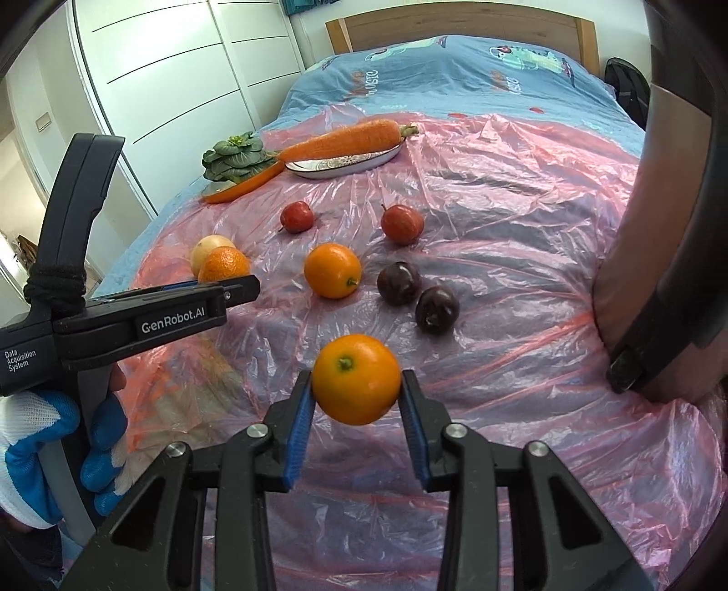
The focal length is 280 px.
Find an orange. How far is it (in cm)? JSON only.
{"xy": [355, 378], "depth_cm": 9.8}
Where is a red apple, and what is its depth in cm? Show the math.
Location: (296, 216)
Edges: (281, 225), (311, 210)
Size in the image = √((311 − 281)² + (225 − 210)²) = 34 px
True size ≈ 3.3 cm
Depth = focal length × true size / size in the image = 280 × 3.3 / 34 = 27.2 cm
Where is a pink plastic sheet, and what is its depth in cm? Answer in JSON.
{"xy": [522, 204], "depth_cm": 19.9}
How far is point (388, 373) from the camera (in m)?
0.10
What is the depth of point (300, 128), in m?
0.49
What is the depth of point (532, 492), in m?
0.05
